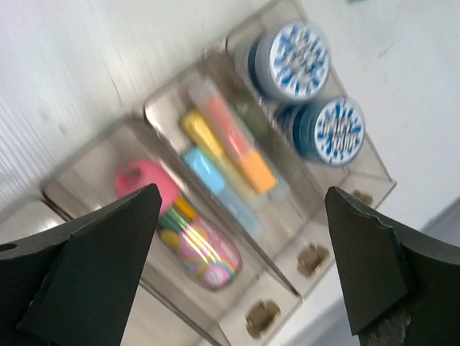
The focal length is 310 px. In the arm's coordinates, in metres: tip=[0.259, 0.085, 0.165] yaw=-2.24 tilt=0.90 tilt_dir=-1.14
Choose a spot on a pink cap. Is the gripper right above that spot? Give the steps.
Pink cap: pixel (142, 173)
Where the gripper would land: (165, 159)
Offset right in the picture ≈ -0.026 m
Offset up in the picture ≈ -0.005 m
Picture right, in the arm's axes = (cos(yaw), sin(yaw)) = (cos(-2.24), sin(-2.24)) = (-0.620, -0.784)
Picture up, in the arm's axes = (-sin(yaw), cos(yaw)) = (0.784, -0.620)
Move = offset right · picture right + offset up · picture up = -0.026 · (-0.620, -0.784) + (-0.005) · (0.784, -0.620) = (0.012, 0.023) m
New position = tip + move = (0.259, 0.085) + (0.012, 0.023) = (0.271, 0.108) m
Distance to move = √(0.012² + 0.023²) = 0.026 m
Lined up (within 0.02 m)? 0.026 ≥ 0.02, so no
